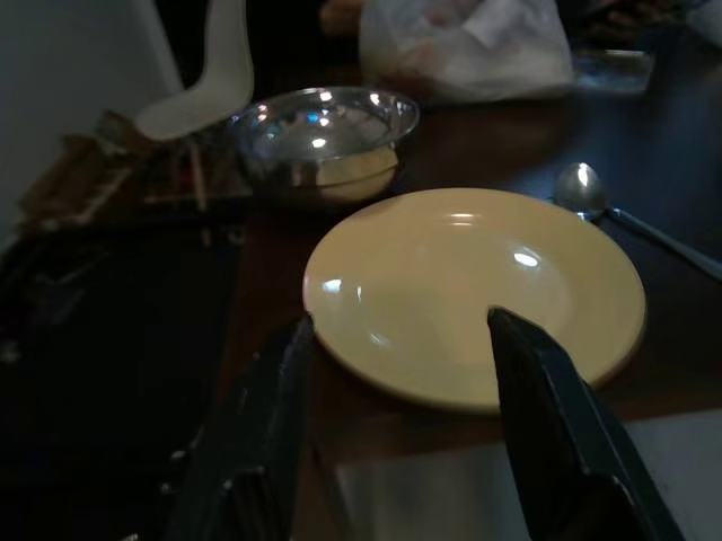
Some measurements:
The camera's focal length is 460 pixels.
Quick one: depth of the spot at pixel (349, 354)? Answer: 25.1 centimetres.
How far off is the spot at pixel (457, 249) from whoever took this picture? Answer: About 33.5 centimetres from the camera.
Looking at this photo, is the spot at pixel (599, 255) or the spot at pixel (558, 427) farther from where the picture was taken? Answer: The spot at pixel (599, 255) is further away.
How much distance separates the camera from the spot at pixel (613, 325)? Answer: Looks like 25.4 centimetres.
